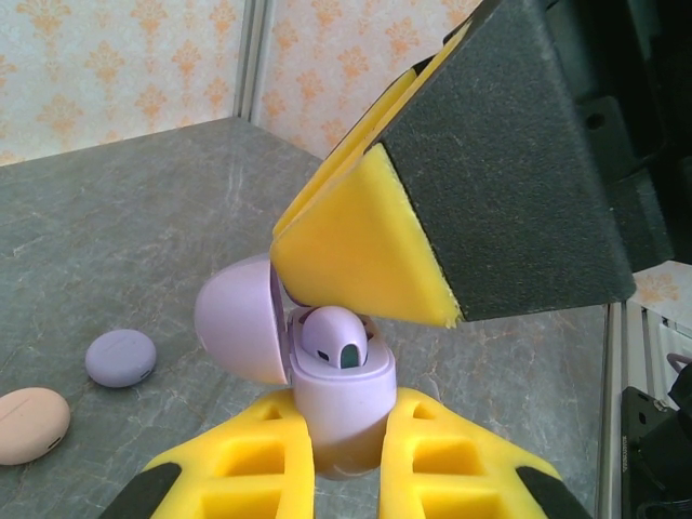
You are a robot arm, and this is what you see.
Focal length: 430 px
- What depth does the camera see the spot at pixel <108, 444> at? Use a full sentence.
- The spot at pixel <108, 444> has a depth from the camera of 11.4 in.
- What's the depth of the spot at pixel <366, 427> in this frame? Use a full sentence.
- The depth of the spot at pixel <366, 427> is 3.0 in.
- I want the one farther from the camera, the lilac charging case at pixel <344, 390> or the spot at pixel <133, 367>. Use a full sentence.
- Given the lilac charging case at pixel <344, 390> and the spot at pixel <133, 367>, the farther one from the lens is the spot at pixel <133, 367>.
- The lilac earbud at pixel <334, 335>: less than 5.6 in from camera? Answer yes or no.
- Yes.
